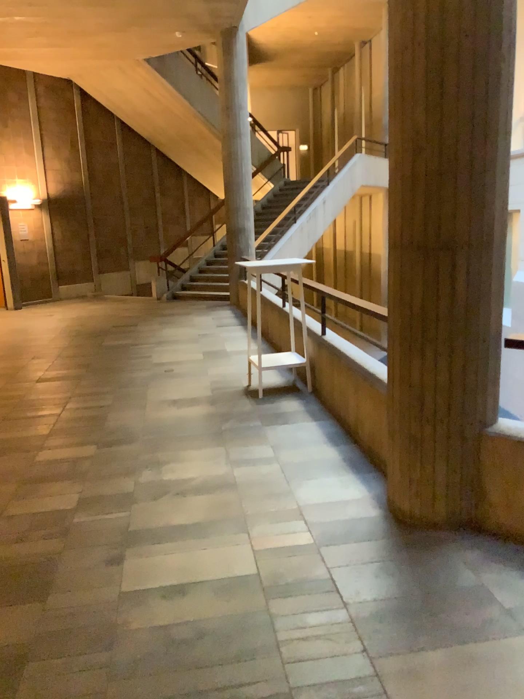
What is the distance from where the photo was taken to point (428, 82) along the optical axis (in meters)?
2.48

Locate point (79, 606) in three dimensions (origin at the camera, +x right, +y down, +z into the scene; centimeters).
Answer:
(-74, 108, 236)

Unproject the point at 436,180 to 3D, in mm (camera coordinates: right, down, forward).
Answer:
(769, -707, 2525)

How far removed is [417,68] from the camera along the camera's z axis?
2.50 metres

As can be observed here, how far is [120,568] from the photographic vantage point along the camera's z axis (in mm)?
2613

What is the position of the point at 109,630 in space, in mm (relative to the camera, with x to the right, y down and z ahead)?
(-580, 1105, 2209)

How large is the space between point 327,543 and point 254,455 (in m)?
1.15

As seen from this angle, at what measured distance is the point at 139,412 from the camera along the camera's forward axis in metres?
4.76

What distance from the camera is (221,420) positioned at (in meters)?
4.52

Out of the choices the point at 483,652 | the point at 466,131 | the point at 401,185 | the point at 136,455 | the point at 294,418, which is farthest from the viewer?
the point at 294,418

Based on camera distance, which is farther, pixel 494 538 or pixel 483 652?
pixel 494 538

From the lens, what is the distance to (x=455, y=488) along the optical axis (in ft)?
9.20

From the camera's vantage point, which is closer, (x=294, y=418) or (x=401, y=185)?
(x=401, y=185)

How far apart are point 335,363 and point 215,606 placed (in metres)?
2.41

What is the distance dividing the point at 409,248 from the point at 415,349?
474mm

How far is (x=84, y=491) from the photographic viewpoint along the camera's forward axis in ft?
11.1

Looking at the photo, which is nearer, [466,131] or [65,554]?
[466,131]

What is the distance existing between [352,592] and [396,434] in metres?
0.86

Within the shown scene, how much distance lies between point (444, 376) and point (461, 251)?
1.91 ft

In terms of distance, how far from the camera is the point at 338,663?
2010 millimetres

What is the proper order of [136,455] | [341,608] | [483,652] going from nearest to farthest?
[483,652], [341,608], [136,455]

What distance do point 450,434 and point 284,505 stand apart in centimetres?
98

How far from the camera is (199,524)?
2.98 metres
